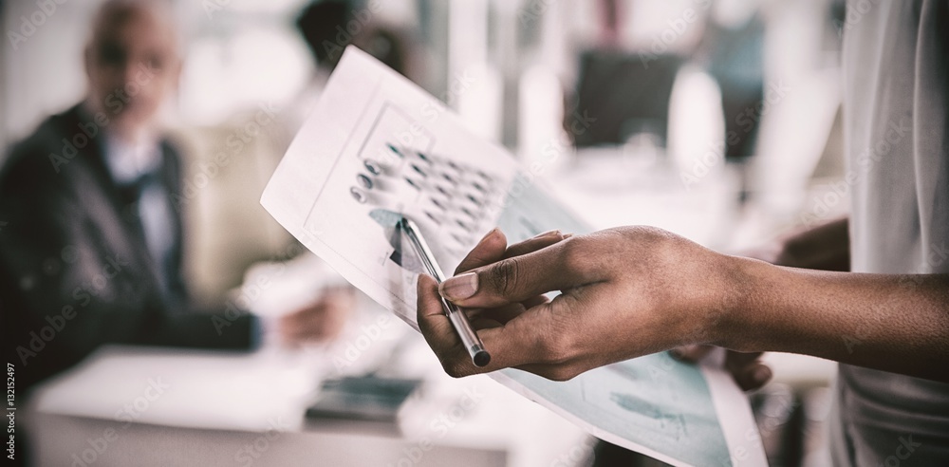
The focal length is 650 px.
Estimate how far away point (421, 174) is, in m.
0.495
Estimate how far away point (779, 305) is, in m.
0.383
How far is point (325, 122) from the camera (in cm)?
44.7
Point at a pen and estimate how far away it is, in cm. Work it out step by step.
Location: (448, 307)
Edge pixels: (404, 217), (484, 364)
Apparent size = √((484 − 404)² + (364 − 217)²) = 167 px
Actual size ≈ 9.5 cm
Distance from the camera = focal length × actual size ÷ apparent size = 650 × 9.5 ÷ 167 = 37.0 cm
